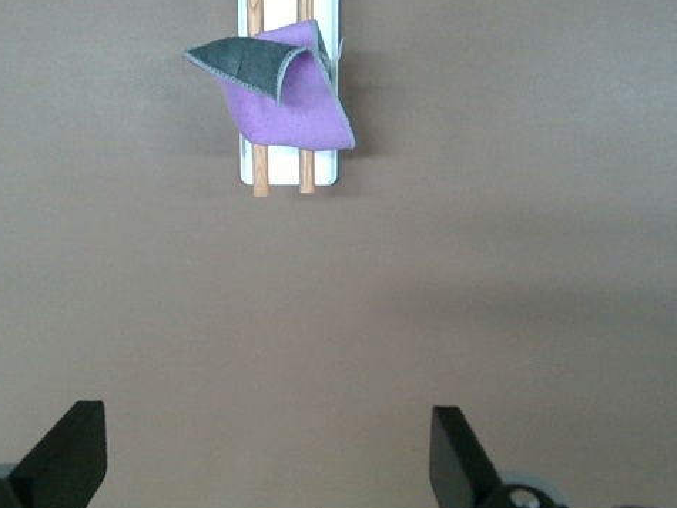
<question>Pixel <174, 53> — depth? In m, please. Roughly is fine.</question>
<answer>0.58 metres</answer>
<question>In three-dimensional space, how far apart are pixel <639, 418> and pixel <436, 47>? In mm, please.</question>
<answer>470 millimetres</answer>
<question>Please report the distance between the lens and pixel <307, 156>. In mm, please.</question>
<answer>504 millimetres</answer>
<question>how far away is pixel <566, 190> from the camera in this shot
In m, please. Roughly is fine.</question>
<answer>0.60 metres</answer>
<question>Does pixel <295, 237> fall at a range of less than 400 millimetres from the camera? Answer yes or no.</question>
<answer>No</answer>
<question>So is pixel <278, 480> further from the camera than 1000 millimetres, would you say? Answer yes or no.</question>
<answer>No</answer>
